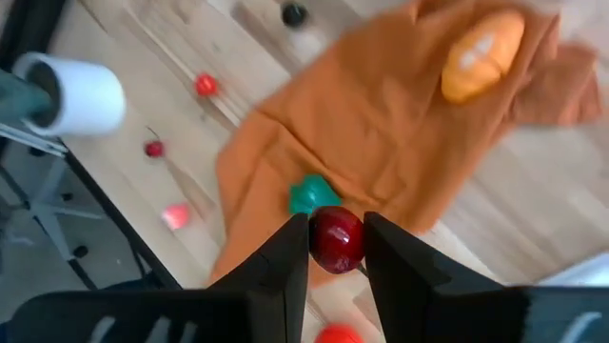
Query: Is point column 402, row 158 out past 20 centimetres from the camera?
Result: yes
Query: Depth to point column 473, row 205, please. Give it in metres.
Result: about 0.285 metres
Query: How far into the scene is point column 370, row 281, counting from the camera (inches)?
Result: about 3.8 inches
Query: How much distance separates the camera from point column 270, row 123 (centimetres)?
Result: about 32.4 centimetres
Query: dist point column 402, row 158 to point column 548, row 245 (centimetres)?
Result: about 14.6 centimetres
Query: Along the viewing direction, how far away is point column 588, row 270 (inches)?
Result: about 10.1 inches
